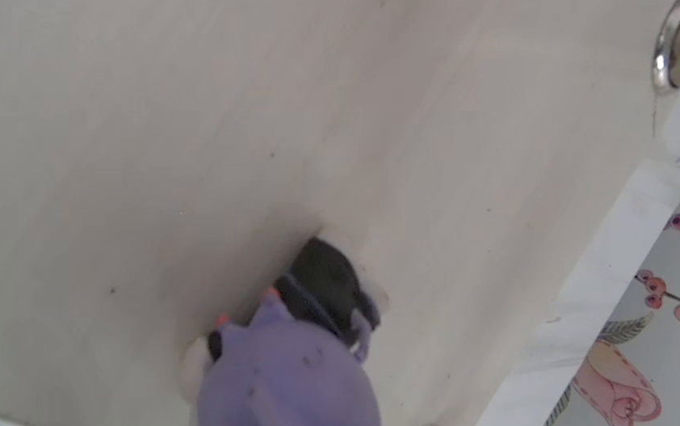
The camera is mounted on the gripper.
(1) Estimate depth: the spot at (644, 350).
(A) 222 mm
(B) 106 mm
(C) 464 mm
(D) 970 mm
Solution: (C) 464 mm
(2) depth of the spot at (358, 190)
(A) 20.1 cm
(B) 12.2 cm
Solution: (B) 12.2 cm
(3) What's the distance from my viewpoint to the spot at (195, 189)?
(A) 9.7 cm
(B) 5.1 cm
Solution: (A) 9.7 cm
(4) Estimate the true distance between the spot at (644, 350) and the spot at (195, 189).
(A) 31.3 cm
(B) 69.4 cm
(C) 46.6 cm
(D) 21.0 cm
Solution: (C) 46.6 cm
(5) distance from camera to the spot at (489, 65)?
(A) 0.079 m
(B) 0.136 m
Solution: (B) 0.136 m
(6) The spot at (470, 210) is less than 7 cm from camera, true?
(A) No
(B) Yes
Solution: (A) No
